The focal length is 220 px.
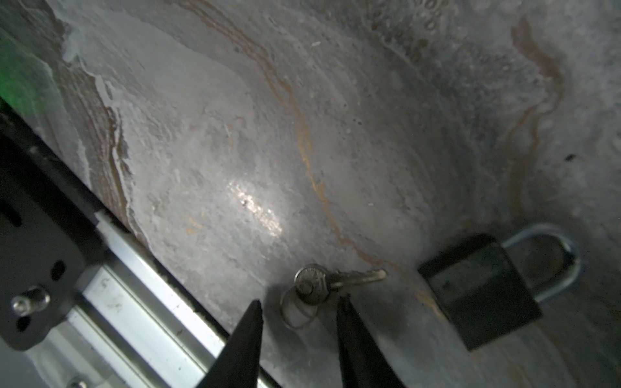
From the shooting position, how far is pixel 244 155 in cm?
9.8

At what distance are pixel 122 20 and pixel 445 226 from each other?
0.167 m

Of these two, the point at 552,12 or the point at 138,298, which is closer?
the point at 552,12

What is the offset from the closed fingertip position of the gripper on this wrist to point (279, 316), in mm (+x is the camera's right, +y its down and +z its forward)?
(-9, 5, 7)

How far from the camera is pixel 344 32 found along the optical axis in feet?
0.288

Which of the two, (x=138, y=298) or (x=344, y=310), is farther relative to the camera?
(x=138, y=298)

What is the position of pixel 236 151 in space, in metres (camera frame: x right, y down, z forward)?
(-0.028, -0.016, 0.098)

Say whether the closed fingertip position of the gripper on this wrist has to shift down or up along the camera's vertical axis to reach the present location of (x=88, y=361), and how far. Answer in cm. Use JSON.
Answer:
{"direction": "down", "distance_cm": 3.3}

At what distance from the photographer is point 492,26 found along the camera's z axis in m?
0.081

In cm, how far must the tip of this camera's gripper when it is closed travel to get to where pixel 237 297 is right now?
3.0

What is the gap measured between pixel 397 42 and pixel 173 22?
0.097 meters

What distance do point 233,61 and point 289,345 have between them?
123 mm

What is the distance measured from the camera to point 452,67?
8.3 cm

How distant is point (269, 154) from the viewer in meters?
0.096

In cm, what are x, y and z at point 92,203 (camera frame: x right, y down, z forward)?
(-10.5, 0.7, 11.0)

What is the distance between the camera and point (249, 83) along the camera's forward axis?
0.311 ft

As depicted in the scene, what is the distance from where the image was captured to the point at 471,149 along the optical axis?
0.085 metres

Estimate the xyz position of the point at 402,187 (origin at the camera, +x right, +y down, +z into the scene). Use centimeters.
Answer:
(4.2, -0.1, 8.9)

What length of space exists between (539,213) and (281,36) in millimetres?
122

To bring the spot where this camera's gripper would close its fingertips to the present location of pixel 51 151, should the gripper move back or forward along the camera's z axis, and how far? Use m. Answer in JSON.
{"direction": "forward", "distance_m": 0.019}

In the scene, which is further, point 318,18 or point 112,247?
point 112,247

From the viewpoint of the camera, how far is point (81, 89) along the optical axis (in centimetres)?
10.6

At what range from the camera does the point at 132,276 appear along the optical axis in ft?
0.362

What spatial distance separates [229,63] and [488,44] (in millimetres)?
103

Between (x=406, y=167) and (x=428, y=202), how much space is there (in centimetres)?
1.6
